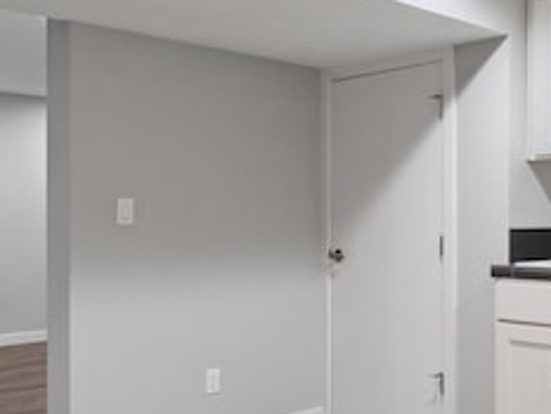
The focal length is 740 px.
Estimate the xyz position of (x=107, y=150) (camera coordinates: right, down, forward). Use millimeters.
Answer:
(-693, -244, 3529)

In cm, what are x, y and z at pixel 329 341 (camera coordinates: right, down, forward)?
(32, 75, 417)

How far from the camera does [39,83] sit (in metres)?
6.79

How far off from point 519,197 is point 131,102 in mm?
1794

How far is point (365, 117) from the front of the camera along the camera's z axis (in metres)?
3.95

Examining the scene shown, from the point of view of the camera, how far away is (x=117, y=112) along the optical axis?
356cm

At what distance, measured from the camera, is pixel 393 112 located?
378cm

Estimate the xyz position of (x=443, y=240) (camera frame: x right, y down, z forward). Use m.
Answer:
(0.81, 0.16, 3.49)

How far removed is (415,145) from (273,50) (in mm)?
833

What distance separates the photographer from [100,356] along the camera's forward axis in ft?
11.4

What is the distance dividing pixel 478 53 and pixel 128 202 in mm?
1722

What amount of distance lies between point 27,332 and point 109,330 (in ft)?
13.8

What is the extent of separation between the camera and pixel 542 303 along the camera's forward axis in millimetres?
2840

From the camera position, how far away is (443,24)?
3.07 metres

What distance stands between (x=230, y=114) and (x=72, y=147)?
31.5 inches

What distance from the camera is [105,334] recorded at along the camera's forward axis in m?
3.51

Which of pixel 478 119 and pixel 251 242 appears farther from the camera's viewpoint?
pixel 251 242

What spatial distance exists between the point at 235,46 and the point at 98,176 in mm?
883

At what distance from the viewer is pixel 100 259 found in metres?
3.50
